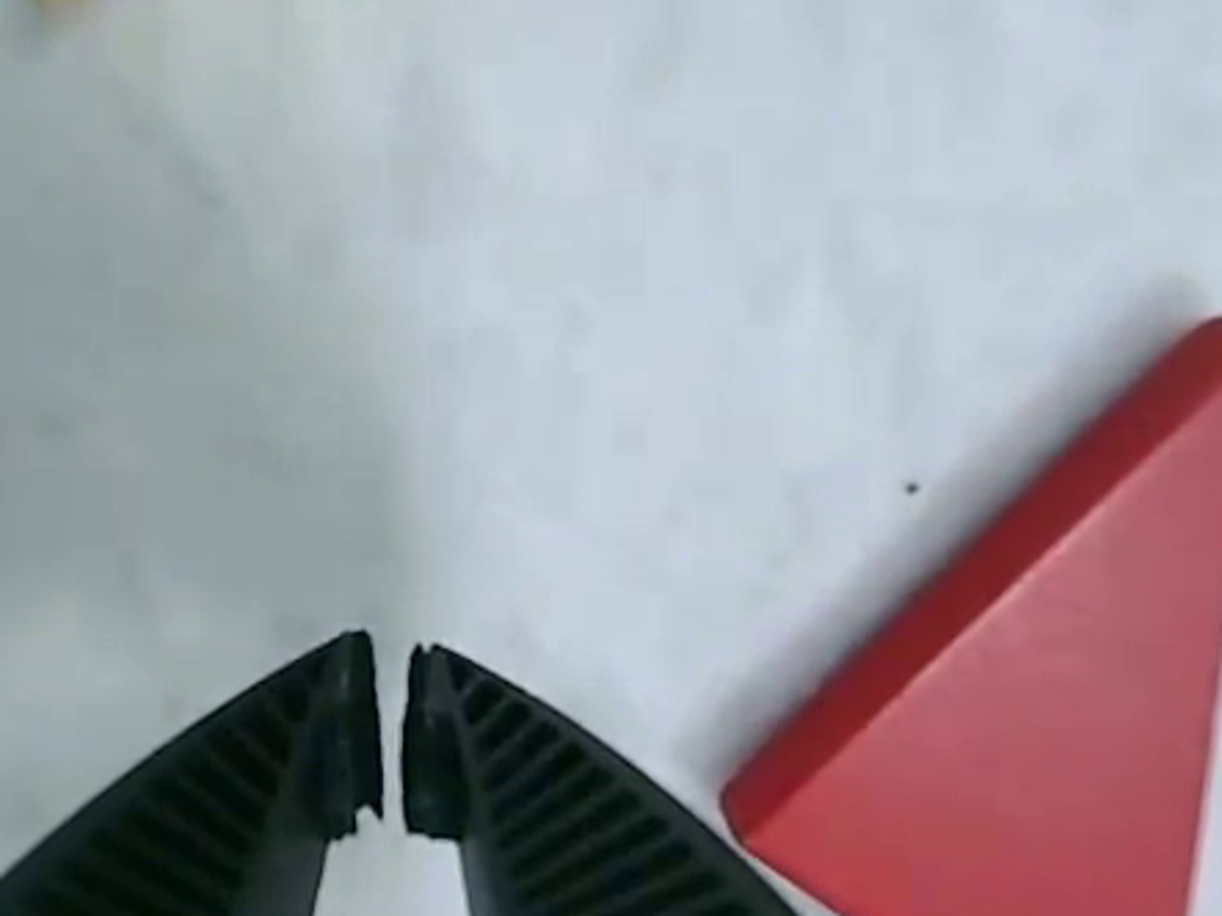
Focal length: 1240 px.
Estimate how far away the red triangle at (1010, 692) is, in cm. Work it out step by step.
Actual span ≈ 3.6 cm
Opposite edges: (837, 667), (1216, 722)
Span in the image = √((1216 - 837)² + (722 - 667)²) = 383 px
Depth = focal length × actual span / span in the image = 1240 × 3.6 / 383 = 11.7 cm
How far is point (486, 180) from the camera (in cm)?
10.8
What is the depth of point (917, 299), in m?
0.11
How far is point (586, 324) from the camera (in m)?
0.11
